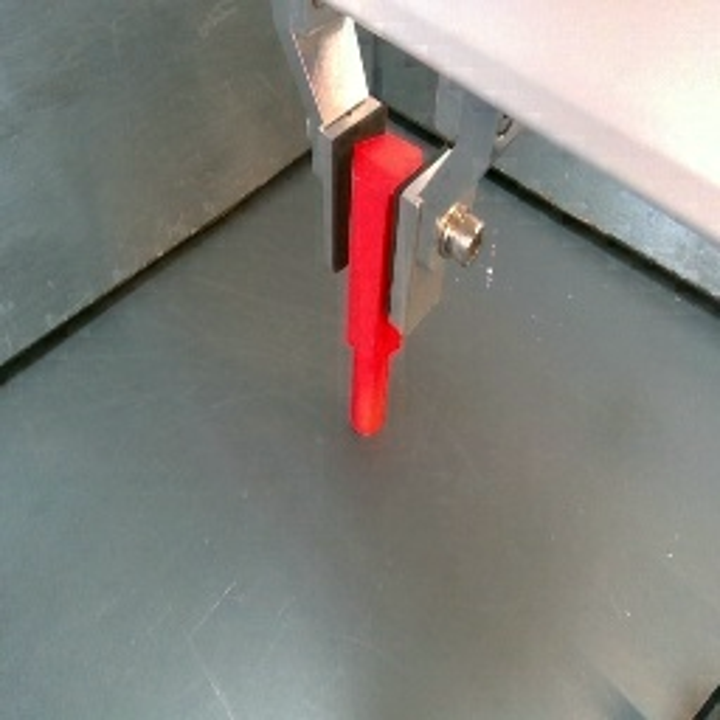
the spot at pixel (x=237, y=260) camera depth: 25.9 cm
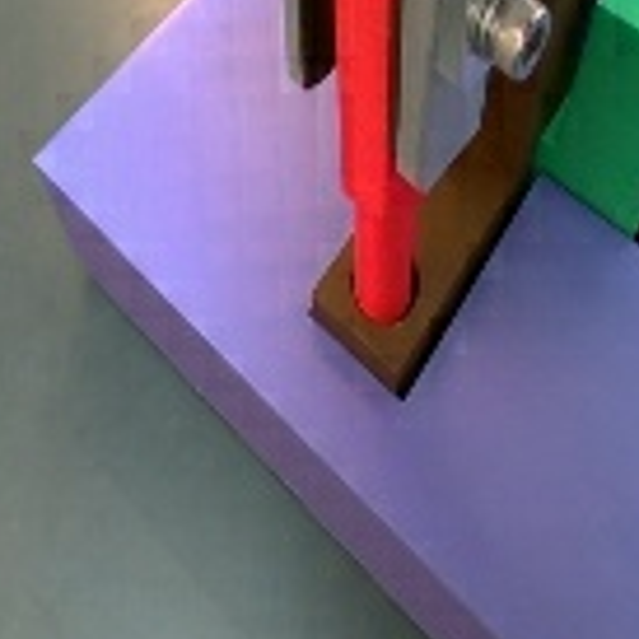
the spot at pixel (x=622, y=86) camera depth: 18.7 cm
